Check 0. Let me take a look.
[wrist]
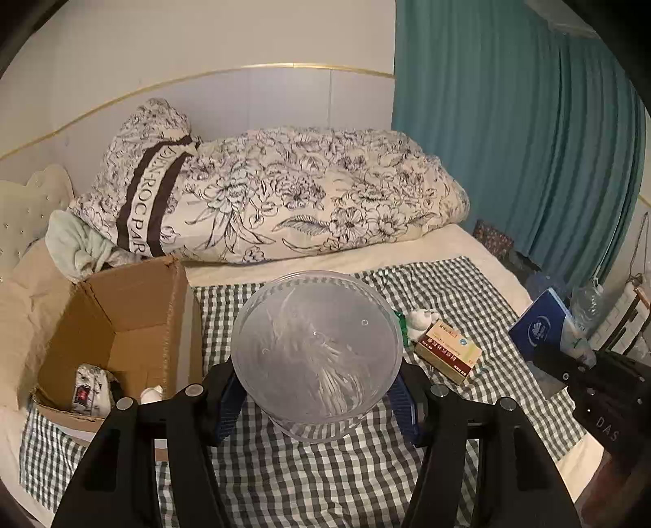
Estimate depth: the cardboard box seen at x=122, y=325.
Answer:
0.393 m
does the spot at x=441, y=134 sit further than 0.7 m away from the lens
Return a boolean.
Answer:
true
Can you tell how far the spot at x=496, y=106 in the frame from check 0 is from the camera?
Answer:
1.040 m
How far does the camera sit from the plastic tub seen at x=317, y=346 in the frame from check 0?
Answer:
0.084 m
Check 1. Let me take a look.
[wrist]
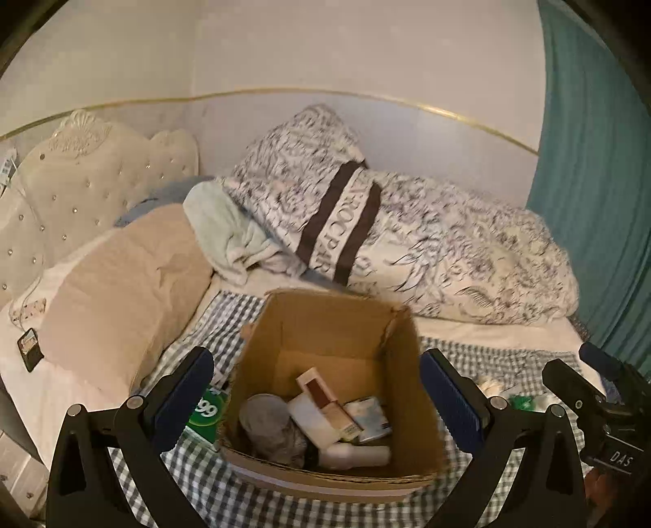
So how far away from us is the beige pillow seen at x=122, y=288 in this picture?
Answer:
0.389 m
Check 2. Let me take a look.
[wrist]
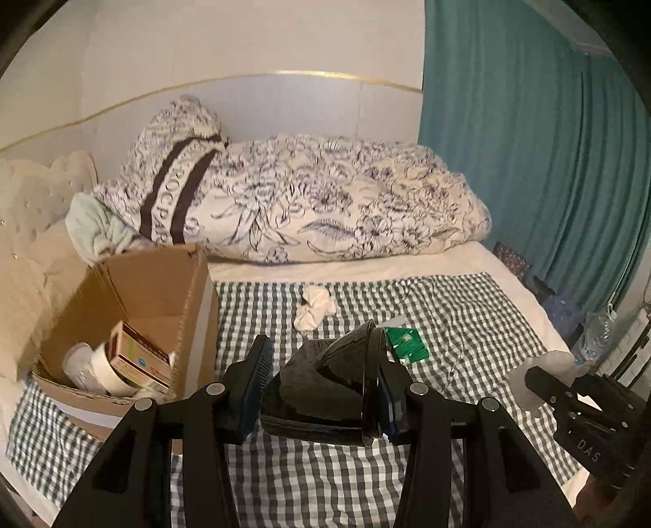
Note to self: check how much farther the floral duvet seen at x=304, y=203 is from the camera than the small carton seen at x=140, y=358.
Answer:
0.299 m
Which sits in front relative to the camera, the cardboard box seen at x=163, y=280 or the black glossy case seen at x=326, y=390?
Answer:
the black glossy case
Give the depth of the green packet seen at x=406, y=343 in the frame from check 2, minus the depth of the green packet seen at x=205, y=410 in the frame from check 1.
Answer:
0.114 m
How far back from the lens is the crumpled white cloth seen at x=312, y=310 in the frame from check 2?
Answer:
0.431 m
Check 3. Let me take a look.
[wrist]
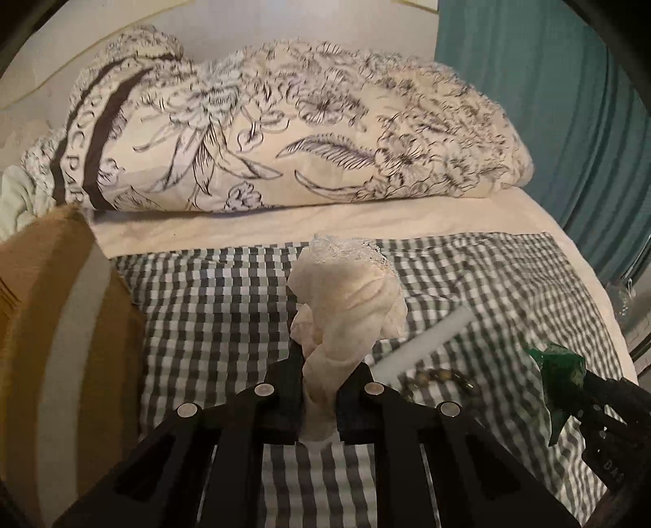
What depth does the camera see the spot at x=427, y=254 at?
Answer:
0.299 m
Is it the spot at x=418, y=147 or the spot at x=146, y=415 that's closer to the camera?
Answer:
the spot at x=146, y=415
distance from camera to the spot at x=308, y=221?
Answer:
0.337 m
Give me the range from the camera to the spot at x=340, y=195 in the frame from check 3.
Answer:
0.339 m
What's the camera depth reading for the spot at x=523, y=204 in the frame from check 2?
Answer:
1.367 m
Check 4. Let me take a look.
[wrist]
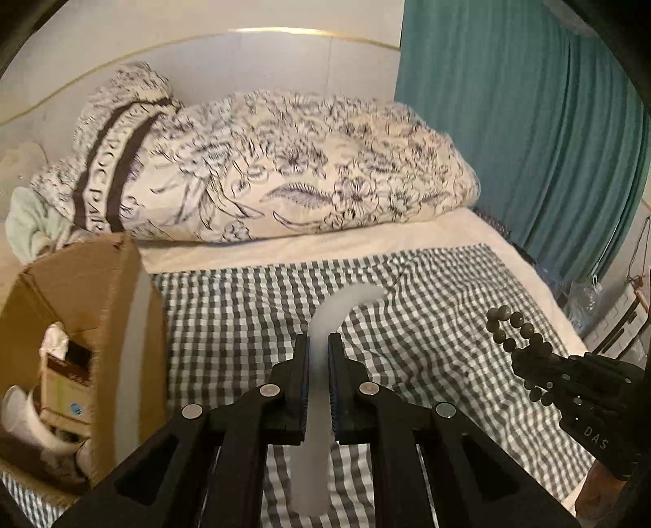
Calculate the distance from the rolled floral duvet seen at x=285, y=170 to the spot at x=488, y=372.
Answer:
0.476 m
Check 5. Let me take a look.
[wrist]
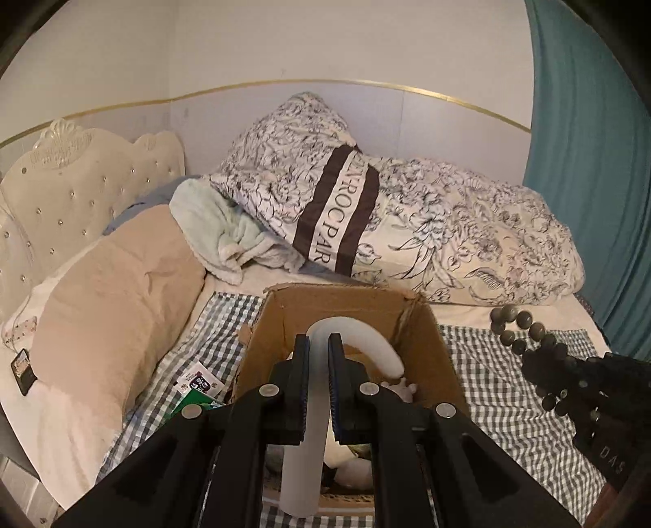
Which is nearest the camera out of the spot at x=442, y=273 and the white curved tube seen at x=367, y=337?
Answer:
the white curved tube seen at x=367, y=337
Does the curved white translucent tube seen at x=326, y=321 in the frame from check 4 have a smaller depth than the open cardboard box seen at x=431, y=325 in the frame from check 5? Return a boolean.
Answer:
true
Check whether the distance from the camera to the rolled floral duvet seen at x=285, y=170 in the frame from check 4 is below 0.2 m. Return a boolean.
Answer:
false
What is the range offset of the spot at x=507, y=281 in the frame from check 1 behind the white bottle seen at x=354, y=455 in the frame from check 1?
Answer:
0.274 m
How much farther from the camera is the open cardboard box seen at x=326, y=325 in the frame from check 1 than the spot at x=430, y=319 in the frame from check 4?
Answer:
0.071 m
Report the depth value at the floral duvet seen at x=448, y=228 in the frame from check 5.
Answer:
0.521 m
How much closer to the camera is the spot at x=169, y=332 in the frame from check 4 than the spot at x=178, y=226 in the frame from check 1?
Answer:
0.278 m
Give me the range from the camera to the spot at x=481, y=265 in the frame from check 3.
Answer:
0.273 m
